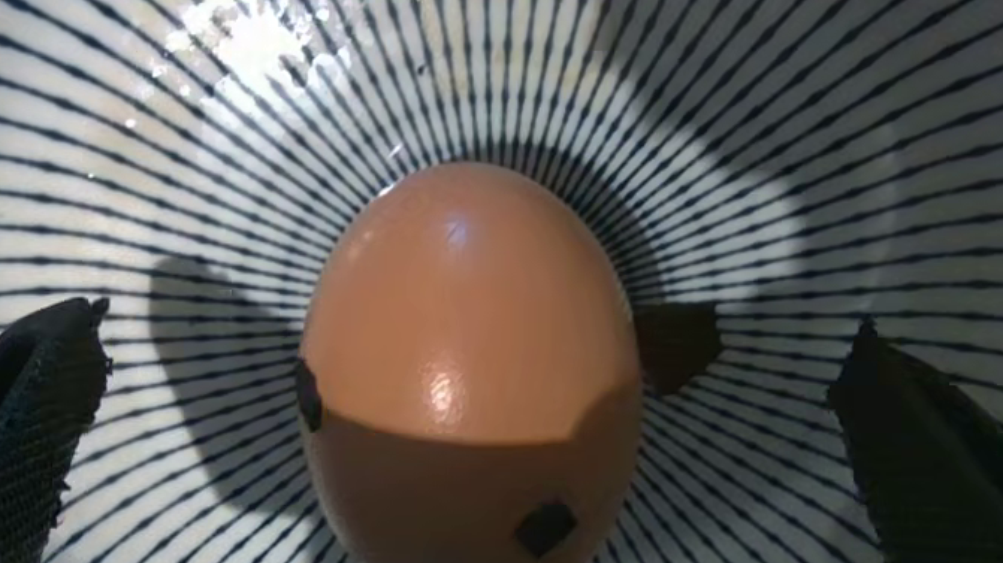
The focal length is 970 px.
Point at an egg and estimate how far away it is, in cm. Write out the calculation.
Position in the image: (467, 384)
Opposite edges: (309, 300), (630, 486)
Apparent size = sqrt((630 - 309)**2 + (486 - 300)**2) = 371 px
True size ~ 4.5 cm
Distance from the camera = focal length * true size / apparent size = 970 * 4.5 / 371 = 11.8 cm
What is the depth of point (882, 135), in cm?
13.0
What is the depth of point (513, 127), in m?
0.14
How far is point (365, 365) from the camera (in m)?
0.11
